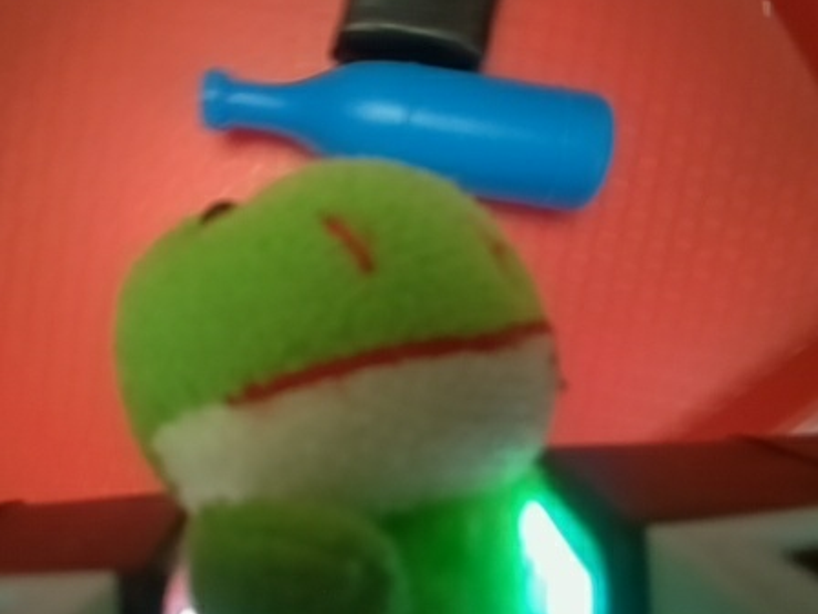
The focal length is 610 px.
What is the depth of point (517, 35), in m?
0.181
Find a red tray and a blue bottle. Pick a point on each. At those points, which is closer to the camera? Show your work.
Red tray: at (26, 24), depth ≈ 17.7 cm
Blue bottle: at (521, 143), depth ≈ 15.6 cm
Comparison: 15.6 < 17.7
Answer: blue bottle
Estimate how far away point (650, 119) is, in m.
0.185
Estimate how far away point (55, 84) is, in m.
0.180
